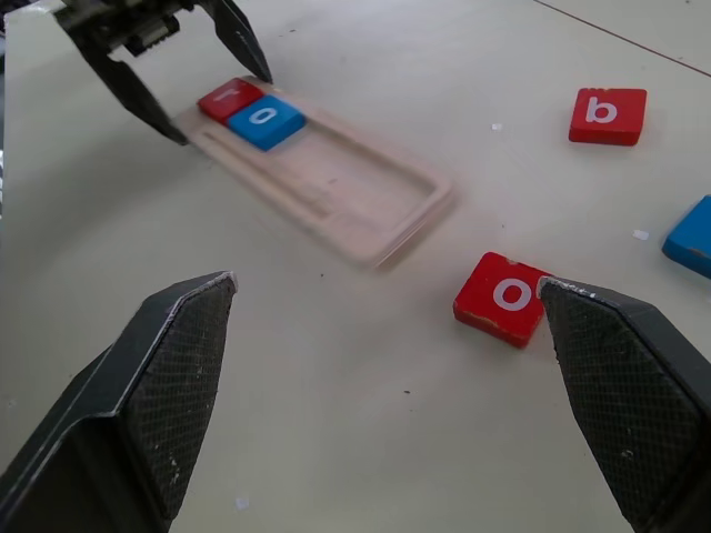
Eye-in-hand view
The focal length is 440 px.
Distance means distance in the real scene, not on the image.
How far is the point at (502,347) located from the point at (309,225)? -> About 11.0 cm.
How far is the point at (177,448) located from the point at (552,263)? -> About 16.2 cm.
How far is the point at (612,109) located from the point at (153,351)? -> About 23.8 cm.
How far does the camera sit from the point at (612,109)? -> About 21.6 cm.
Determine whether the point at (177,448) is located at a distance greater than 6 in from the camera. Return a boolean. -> False
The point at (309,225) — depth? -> About 22.5 cm.
